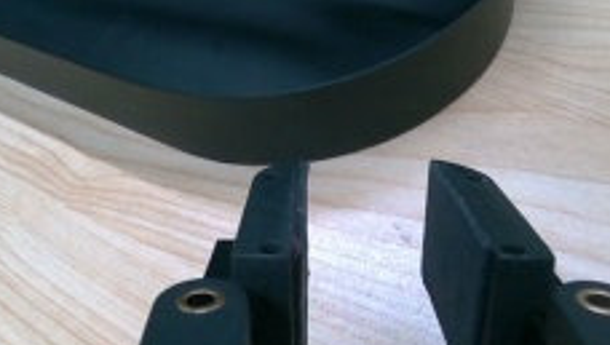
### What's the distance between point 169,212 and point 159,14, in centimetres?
about 9.7 cm

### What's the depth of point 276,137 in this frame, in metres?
about 0.165 m

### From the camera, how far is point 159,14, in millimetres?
about 234 mm

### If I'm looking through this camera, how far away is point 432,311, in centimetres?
about 14.0 cm

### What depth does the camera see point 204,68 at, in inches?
about 8.2 in

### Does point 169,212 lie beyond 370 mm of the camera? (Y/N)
N

